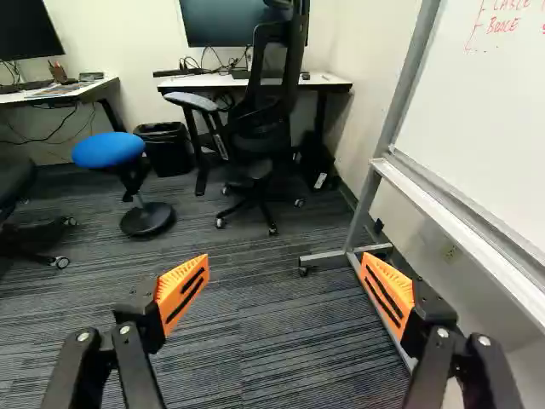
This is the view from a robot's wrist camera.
Measured from the camera, the spot at (260,279) is 1.09 m away.
The estimated depth of the spot at (200,173) from the camera is 1.77 m.
In this photo, of the spot at (79,256) and the spot at (68,69), the more distant one is the spot at (68,69).
From the look of it, the spot at (46,233) is 1.25 m from the camera.
The depth of the spot at (227,43) is 1.28 m.
Relative to the camera, the spot at (236,34) sits at a depth of 1.25 m.
The spot at (46,233) and the spot at (227,43) are 1.67 m apart.
